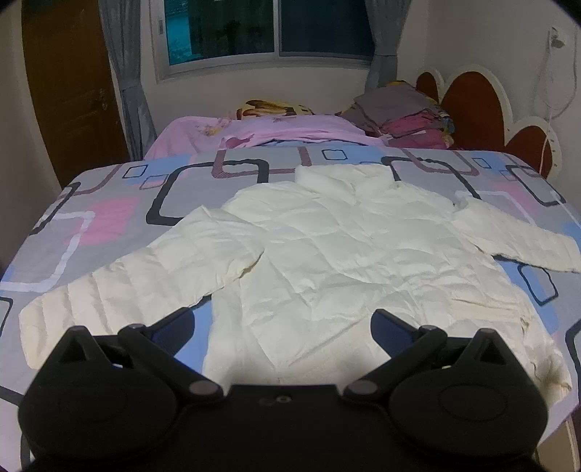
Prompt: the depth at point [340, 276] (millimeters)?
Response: 379 millimeters

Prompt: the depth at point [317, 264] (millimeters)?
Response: 396 millimeters

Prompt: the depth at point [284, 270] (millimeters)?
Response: 383 millimeters

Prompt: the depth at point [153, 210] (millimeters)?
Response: 523 millimeters

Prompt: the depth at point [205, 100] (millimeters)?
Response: 1678 millimeters

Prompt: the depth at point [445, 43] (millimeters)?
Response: 1290 millimeters

